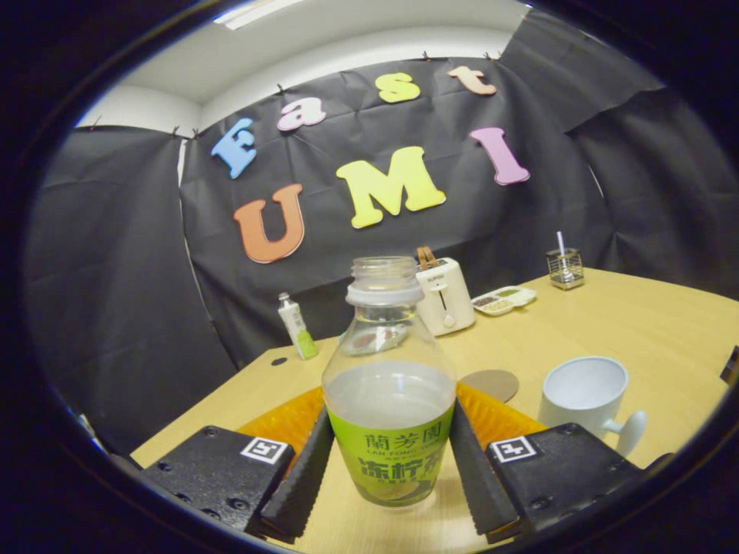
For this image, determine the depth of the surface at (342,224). 81.6 cm
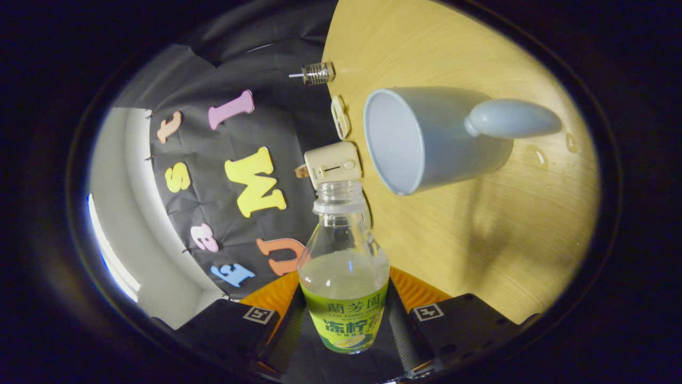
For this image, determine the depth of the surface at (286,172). 73.4 cm
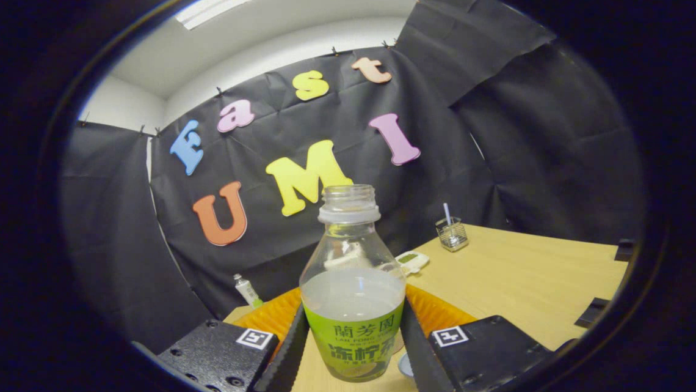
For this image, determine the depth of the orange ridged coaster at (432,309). 8.5 cm
